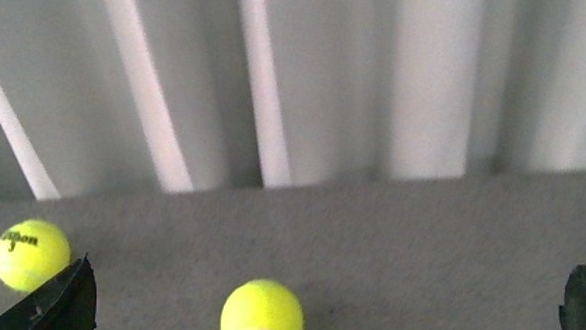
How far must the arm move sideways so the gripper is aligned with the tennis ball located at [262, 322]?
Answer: 20 millimetres left
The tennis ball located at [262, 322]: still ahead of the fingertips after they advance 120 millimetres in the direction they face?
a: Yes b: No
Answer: a
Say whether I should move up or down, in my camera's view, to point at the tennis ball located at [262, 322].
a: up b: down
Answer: b
